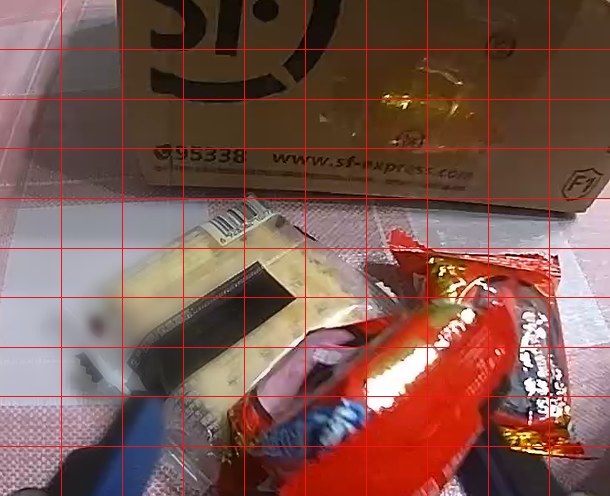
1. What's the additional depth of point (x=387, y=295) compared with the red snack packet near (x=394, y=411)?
around 103 mm
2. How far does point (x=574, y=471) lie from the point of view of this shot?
around 154 mm
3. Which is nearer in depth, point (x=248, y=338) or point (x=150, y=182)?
point (x=248, y=338)
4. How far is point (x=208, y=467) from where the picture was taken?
around 134 mm
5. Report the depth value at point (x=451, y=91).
around 173 mm
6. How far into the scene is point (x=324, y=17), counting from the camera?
around 148 mm
